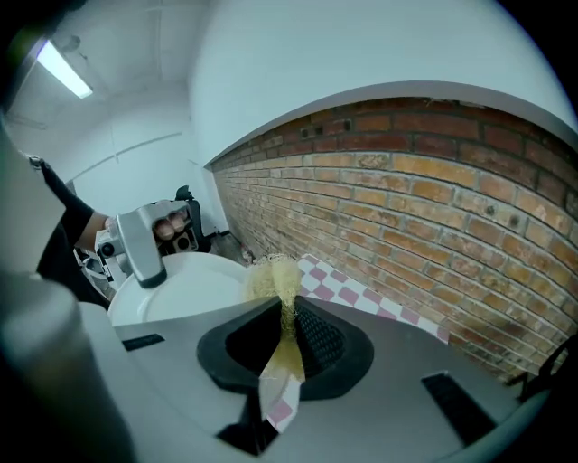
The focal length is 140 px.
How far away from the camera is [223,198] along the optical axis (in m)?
2.185

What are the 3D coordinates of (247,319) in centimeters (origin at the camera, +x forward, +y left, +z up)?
(6.8, 2.2, -5.1)

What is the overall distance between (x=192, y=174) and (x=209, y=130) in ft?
4.745

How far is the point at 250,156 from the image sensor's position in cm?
93.9

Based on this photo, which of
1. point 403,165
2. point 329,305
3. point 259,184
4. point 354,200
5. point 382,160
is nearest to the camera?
point 329,305

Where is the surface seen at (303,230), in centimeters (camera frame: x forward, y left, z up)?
(77.5, -9.6, 0.5)

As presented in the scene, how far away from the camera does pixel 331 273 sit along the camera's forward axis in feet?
2.145

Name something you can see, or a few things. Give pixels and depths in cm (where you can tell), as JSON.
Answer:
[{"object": "plate", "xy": [186, 288]}, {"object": "scrubber", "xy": [275, 278], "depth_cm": 11.0}]

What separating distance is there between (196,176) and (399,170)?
290.4 cm

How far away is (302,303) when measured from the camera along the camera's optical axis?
0.300ft

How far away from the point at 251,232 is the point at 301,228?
0.952m

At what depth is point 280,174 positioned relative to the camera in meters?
0.752

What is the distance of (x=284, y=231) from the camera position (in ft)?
3.122

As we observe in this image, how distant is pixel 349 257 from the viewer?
0.579m

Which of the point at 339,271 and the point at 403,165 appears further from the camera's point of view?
the point at 339,271

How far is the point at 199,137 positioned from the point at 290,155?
1897 mm

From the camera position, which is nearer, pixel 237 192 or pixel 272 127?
pixel 272 127

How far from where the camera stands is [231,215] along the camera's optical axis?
7.047 ft
